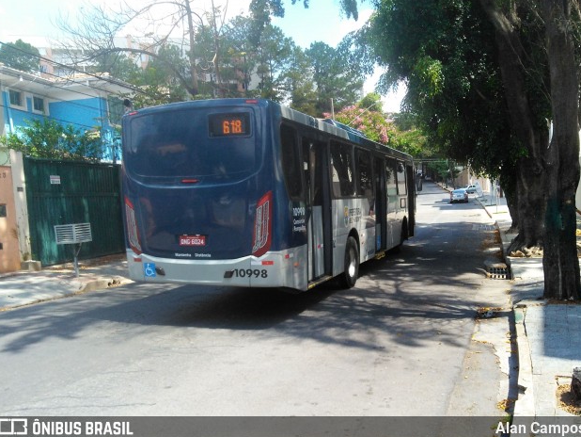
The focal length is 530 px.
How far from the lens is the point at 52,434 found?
4122 millimetres

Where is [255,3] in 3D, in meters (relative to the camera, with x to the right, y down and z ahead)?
(-0.91, -5.56, 13.72)

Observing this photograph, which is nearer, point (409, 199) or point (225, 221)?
point (225, 221)

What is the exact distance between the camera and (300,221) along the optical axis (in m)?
7.87

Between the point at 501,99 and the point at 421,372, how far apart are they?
999cm

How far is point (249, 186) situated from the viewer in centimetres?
725

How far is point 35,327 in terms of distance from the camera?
777 centimetres

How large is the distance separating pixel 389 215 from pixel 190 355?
8748 millimetres

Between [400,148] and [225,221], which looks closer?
[225,221]

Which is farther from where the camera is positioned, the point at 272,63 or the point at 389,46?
the point at 272,63

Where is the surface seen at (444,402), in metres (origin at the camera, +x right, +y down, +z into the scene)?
(1.40, 1.67, 4.80)

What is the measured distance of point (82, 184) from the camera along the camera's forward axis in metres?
15.2

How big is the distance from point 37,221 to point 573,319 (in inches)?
480

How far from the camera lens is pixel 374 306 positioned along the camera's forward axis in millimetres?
8875

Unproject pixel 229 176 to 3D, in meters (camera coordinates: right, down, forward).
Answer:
(-0.84, -0.58, 7.36)

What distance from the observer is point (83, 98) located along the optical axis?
28606 millimetres

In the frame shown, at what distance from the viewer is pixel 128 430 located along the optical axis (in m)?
4.16

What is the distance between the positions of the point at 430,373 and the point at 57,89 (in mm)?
27554

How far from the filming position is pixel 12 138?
19655mm

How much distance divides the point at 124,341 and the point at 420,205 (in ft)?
146

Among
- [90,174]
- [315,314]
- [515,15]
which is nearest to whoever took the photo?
[315,314]

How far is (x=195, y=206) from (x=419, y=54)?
714 centimetres

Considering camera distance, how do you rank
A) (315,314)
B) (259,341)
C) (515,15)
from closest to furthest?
(259,341) → (315,314) → (515,15)
